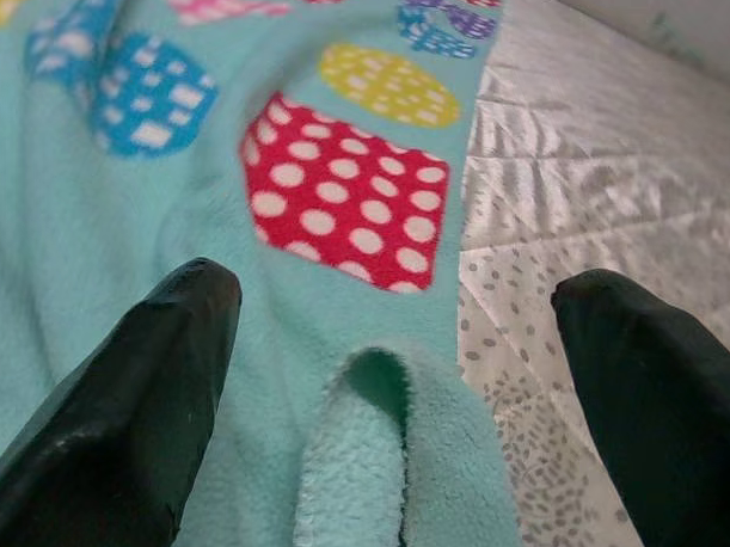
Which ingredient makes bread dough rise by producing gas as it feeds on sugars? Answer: Yeast
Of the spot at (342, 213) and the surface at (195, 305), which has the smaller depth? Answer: surface at (195, 305)
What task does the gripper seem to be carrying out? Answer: It seems to be handling or folding a soft fabric on a bed-like surface.
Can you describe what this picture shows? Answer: Two dark gripper fingers are held over a soft turquoise fabric with colourful patterned shapes, lying on a pale quilted surface with small grey spots.
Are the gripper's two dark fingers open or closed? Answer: The two fingers are open, with a wide gap between them.
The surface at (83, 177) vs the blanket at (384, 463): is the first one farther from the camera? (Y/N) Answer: Y
